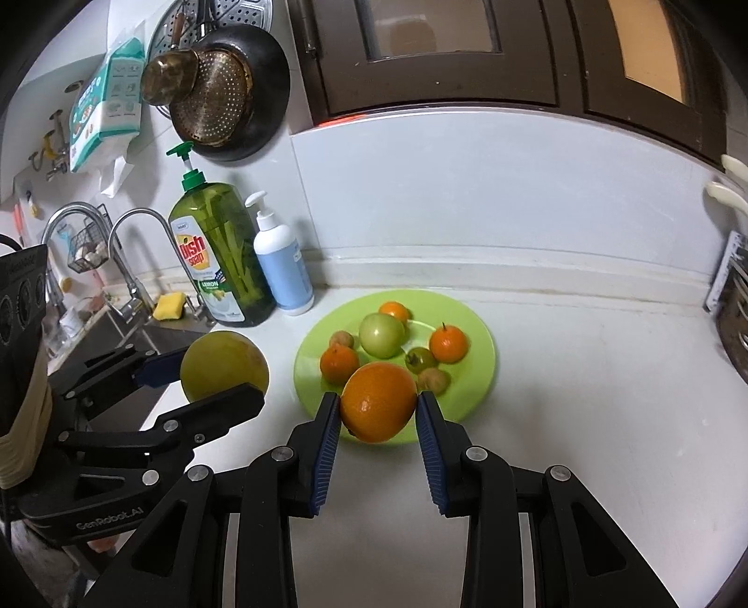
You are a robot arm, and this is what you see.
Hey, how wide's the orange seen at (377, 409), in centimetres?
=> About 3.0 cm.
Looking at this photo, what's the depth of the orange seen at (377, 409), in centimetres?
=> Somewhere near 10.7 cm.
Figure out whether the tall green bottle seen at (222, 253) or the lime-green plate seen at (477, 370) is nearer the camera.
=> The lime-green plate is in front.
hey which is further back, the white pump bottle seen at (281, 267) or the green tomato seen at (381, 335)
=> The white pump bottle is further.
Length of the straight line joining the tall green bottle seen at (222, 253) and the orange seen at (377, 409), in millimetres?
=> It's about 332 mm.
